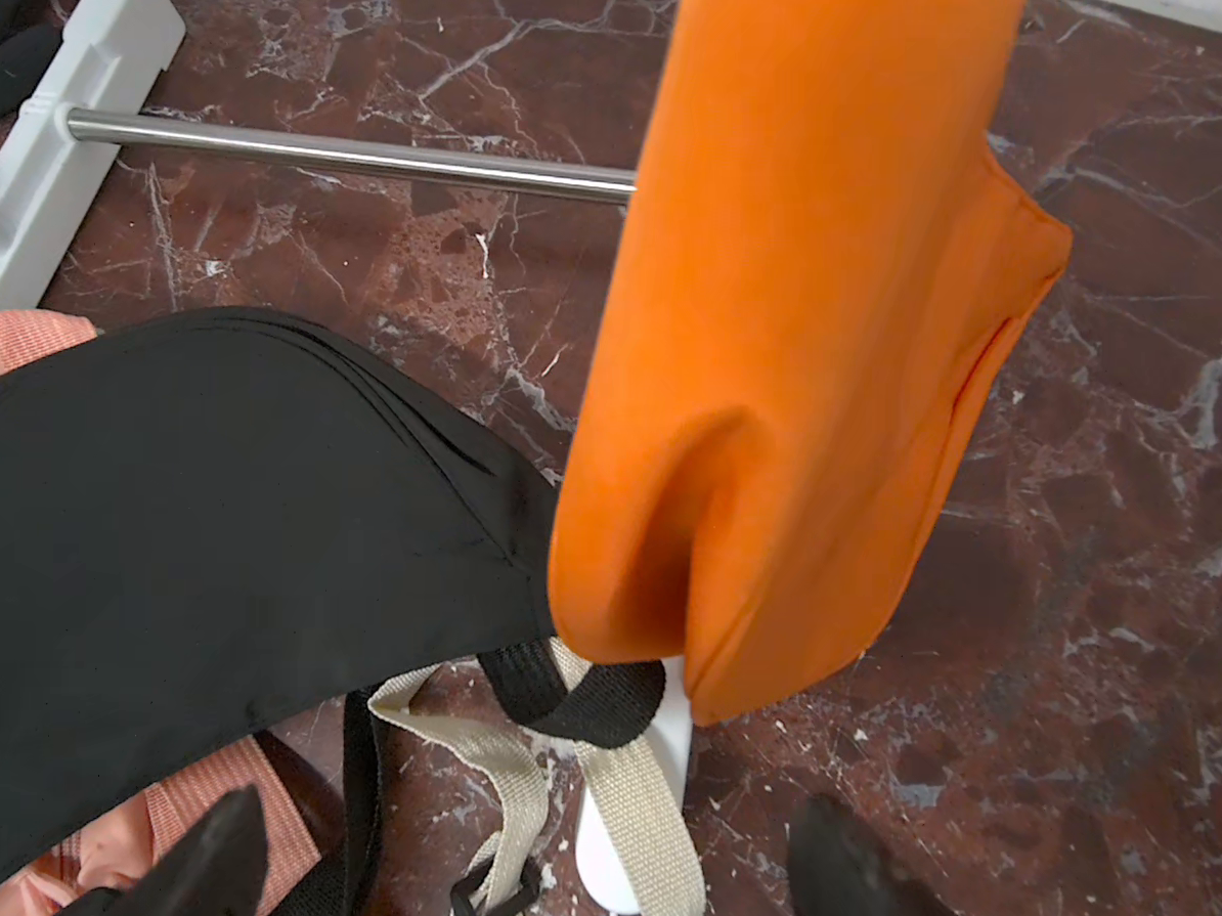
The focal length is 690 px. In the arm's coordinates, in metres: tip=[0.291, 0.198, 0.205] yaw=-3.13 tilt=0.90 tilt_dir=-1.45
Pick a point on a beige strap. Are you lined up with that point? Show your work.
Beige strap: pixel (625, 819)
Going straight down, the gripper lands at: (582, 789)
Gap right in the picture ≈ 0.013 m
Gap up in the picture ≈ -0.007 m
Picture right, in the arm's axes = (cos(yaw), sin(yaw)) = (cos(-3.13), sin(-3.13)) = (-1.000, -0.012)
Picture up, in the arm's axes = (-sin(yaw), cos(yaw)) = (0.012, -1.000)
Move = gap right × picture right + gap up × picture up = 0.013 × (-1.000, -0.012) + (-0.007) × (0.012, -1.000) = (-0.013, 0.007) m
Goal = tip + move = (0.291, 0.198) + (-0.013, 0.007) = (0.278, 0.205) m
Length of the move = √((-0.013)² + 0.007²) = 0.015 m
Lined up (within 0.02 m)? 0.015 < 0.02, so yes
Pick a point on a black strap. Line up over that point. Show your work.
Black strap: pixel (577, 698)
Going straight down, the gripper lands at: (582, 789)
Gap right in the picture ≈ 0.000 m
Gap up in the picture ≈ 0.024 m
Picture right, in the arm's axes = (cos(yaw), sin(yaw)) = (cos(-3.13), sin(-3.13)) = (-1.000, -0.012)
Picture up, in the arm's axes = (-sin(yaw), cos(yaw)) = (0.012, -1.000)
Move = gap right × picture right + gap up × picture up = 0.000 × (-1.000, -0.012) + 0.024 × (0.012, -1.000) = (0.000, -0.024) m
Goal = tip + move = (0.291, 0.198) + (0.000, -0.024) = (0.291, 0.174) m
Length of the move = √(0.000² + (-0.024)²) = 0.024 m
Lined up already (within 0.02 m)? 0.024 ≥ 0.02, so no
